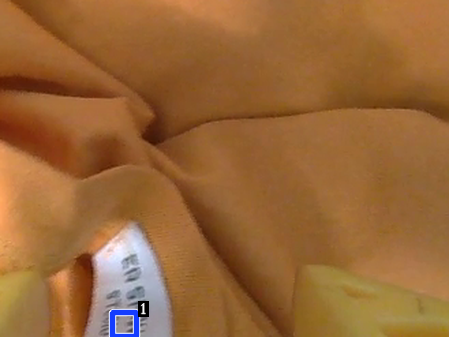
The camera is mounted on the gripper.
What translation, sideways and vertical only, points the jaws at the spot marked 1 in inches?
0.4 to the left, then 0.9 down

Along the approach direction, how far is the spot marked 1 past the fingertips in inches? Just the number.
0.5

